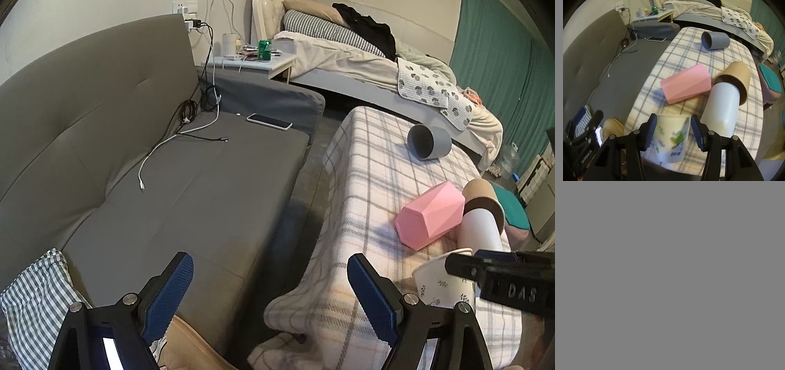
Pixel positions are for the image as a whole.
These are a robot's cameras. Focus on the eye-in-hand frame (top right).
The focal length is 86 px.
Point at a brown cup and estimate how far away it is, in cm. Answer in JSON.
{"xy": [740, 72], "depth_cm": 13.2}
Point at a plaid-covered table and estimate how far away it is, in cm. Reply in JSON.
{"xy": [688, 46], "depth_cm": 28.4}
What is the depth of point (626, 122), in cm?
18.4
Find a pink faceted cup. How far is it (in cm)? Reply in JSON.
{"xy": [686, 85], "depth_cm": 15.6}
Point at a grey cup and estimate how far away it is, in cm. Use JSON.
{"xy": [715, 40], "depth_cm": 22.2}
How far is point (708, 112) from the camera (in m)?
0.136
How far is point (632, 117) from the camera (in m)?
0.188
